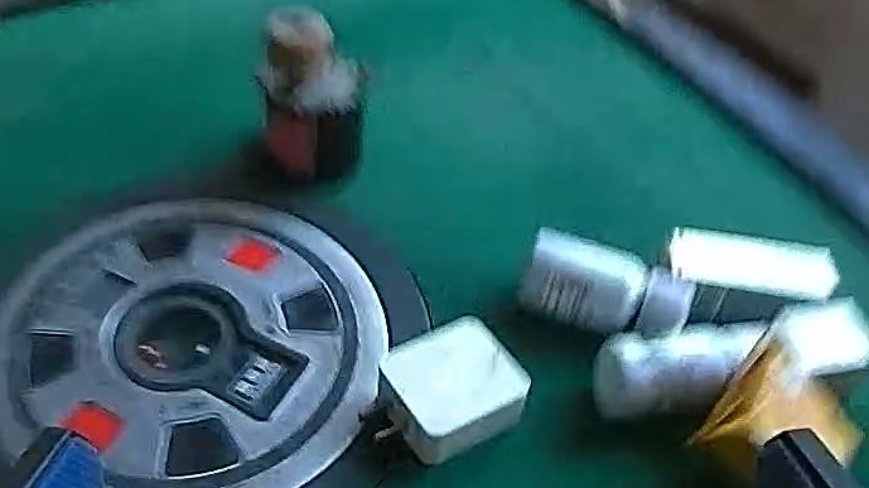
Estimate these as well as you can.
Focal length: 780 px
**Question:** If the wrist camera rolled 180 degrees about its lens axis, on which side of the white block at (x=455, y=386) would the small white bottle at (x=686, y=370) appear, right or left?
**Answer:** left

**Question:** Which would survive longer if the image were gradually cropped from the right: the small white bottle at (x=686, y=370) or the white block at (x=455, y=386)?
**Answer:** the white block

